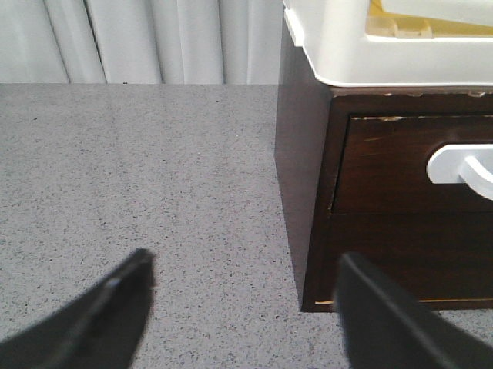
remaining end effector advance to the white plastic box located at (370,46)? Use mm. A rough figure will do. Say it as you would aloud.

One hundred twenty-four millimetres.

On which side, left or right, of the fingers is the white plastic box located at (370,46)?

Right.

